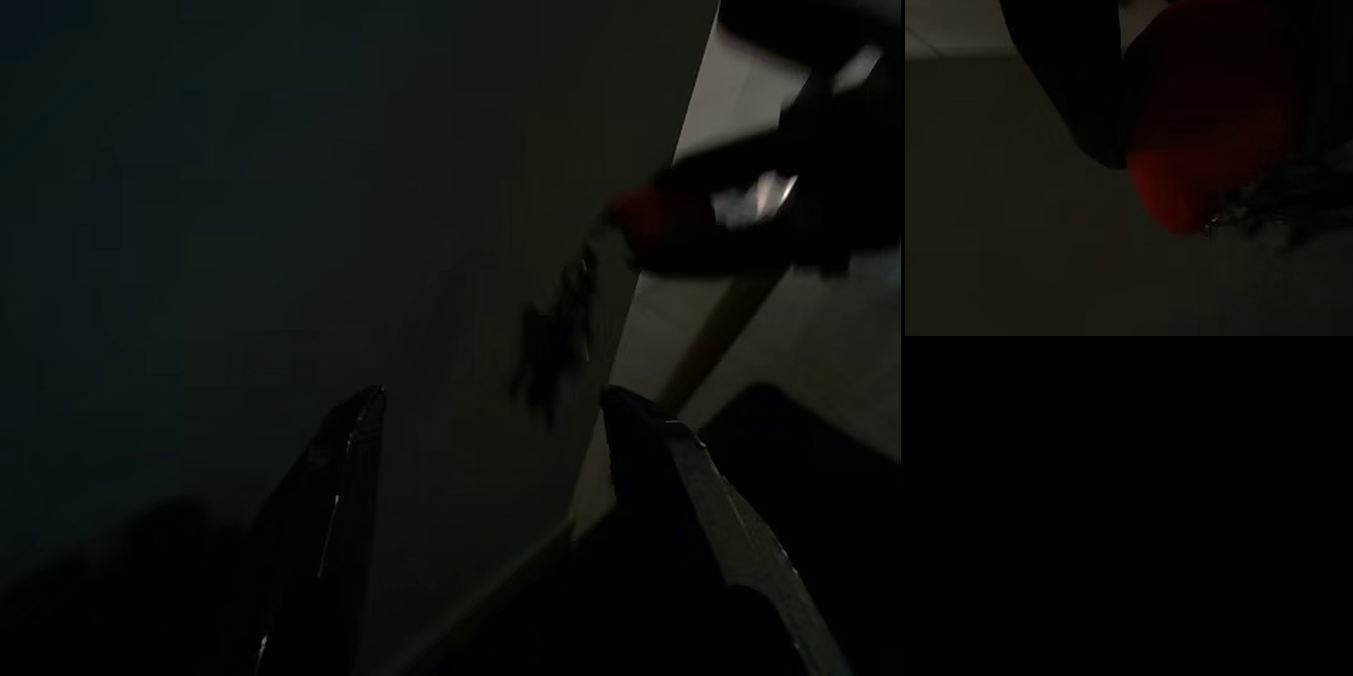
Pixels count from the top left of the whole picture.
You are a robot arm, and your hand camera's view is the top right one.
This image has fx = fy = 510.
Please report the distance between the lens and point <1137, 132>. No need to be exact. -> It's 3 in away.
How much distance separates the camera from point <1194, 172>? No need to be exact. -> Roughly 3 in.
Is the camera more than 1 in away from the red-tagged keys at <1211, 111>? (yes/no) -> Yes.
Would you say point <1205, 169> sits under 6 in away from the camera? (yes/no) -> Yes.
